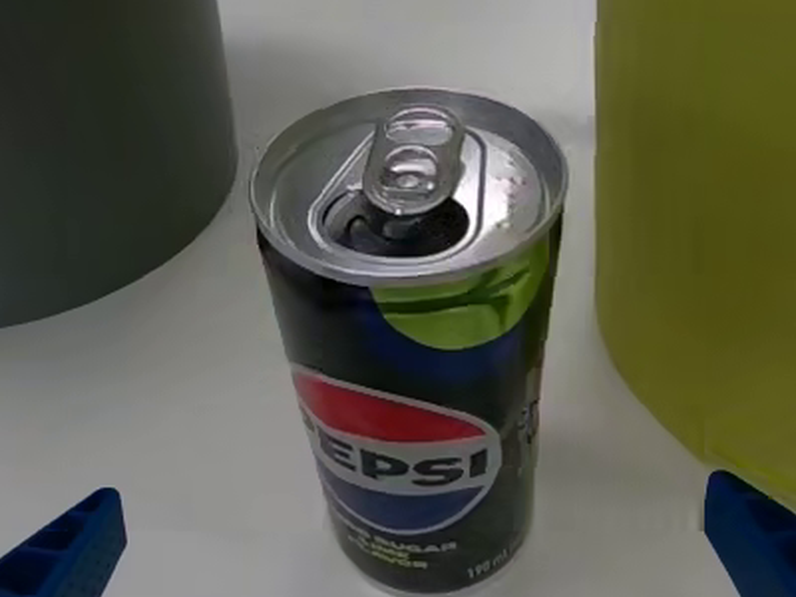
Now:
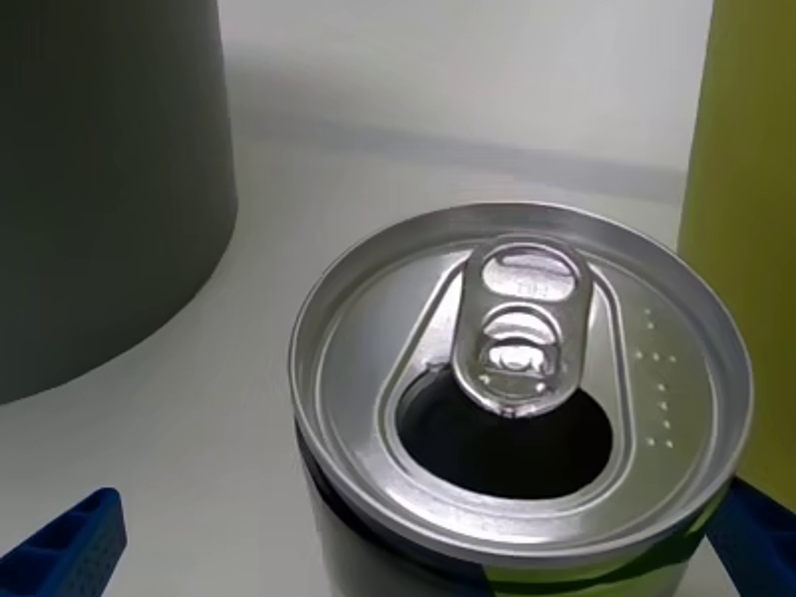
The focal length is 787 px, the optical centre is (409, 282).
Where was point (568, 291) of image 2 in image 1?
[445, 138]
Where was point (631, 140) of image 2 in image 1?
[585, 97]
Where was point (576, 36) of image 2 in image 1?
[541, 12]
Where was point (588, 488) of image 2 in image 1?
[446, 251]
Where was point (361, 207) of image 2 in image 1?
hidden
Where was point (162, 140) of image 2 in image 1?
[171, 94]
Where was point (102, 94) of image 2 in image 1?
[122, 52]
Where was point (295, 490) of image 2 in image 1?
[285, 375]
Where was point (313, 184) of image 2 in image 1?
hidden
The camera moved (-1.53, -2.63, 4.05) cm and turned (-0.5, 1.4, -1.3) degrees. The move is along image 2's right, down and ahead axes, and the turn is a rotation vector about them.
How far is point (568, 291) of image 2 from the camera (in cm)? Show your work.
Match in image 1: (445, 138)
Lens distortion: small
Without the rotation = (445, 138) rotated by (0.5, -1.4, 1.3) degrees = (429, 132)
Shift in y = 132 - 291 = -159 px
Pixels from centre = 132 - 282 = -150 px
Depth = (focal length * move down - pixels from centre * move ahead) / shift = (787 * (-2.63) - (-150) * 4.05) / (-159) = (-2069.81 - (-607.5)) / (-159) = -1462.31 / (-159) = 9.2 cm
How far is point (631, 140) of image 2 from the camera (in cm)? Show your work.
Match in image 1: (585, 97)
Lens distortion: small
Without the rotation = (585, 97) rotated by (0.5, -1.4, 1.3) degrees = (569, 95)
Shift in x = 569 - 631 = -62 px
Pixels from centre = 569 - 409 = 160 px
Depth = (focal length * move right - pixels from centre * move ahead) / shift = (787 * (-1.53) - 160 * 4.05) / (-62) = (-1204.11 - 648) / (-62) = -1852.11 / (-62) = 29.9 cm
